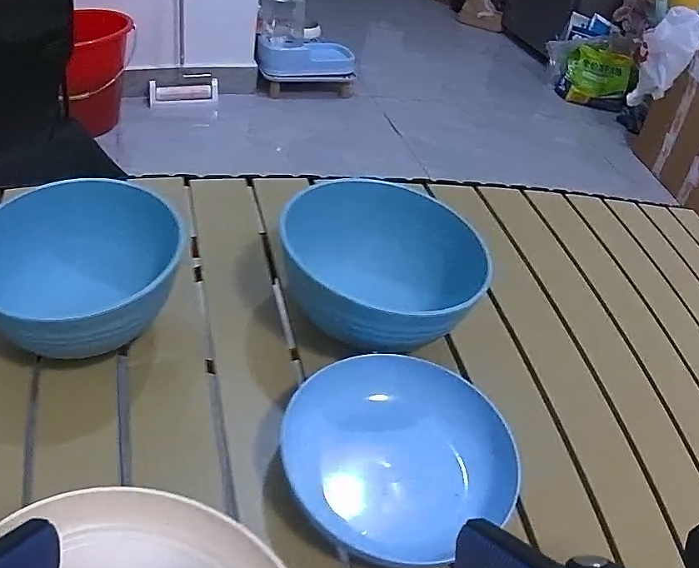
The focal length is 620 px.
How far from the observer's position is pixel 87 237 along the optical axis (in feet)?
1.41

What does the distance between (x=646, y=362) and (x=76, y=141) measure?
37.13 inches

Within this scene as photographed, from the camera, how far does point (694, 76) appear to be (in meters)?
1.77

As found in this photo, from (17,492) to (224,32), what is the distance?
163.5cm

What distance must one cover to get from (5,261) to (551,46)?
2473 mm

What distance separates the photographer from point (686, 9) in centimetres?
171.0

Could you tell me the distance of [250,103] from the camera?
180.2cm

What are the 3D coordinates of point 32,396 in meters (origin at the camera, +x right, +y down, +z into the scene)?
(-0.203, 0.069, 0.359)

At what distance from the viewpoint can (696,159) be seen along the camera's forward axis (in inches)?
72.19

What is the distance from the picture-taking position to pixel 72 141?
3.279 ft

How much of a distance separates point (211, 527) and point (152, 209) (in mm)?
228

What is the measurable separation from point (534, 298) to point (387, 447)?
22.3 cm

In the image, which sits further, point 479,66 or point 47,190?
point 479,66

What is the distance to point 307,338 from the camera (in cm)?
44.0

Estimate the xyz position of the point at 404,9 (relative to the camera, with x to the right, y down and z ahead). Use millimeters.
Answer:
(308, -1389, 2939)

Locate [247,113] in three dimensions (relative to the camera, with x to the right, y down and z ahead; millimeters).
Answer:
(-283, -498, 1747)

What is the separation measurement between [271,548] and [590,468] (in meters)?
0.23

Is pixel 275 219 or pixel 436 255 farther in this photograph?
pixel 275 219

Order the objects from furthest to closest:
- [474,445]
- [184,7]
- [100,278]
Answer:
1. [184,7]
2. [100,278]
3. [474,445]

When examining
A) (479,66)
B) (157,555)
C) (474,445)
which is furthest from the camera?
(479,66)

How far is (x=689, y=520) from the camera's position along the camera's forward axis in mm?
381

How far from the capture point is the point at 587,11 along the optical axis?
8.014 ft

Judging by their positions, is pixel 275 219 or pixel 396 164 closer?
pixel 275 219
